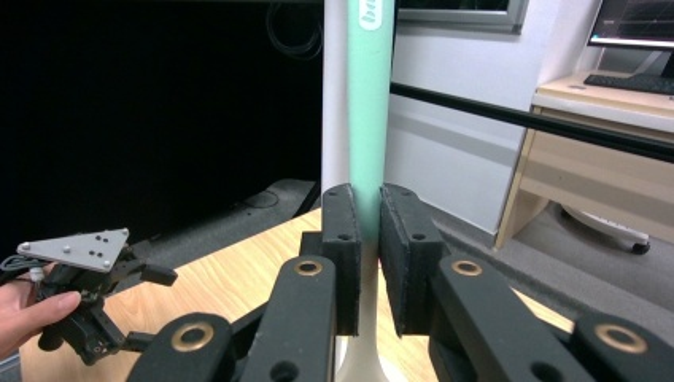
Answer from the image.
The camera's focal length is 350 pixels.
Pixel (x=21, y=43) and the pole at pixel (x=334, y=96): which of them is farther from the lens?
pixel (x=21, y=43)

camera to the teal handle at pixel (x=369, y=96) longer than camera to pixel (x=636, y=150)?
no

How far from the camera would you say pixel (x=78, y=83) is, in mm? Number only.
1095

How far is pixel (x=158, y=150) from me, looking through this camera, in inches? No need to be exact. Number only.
54

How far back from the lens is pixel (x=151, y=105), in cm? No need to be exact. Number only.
128

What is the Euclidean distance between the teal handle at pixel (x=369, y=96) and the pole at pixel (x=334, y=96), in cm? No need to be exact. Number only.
9

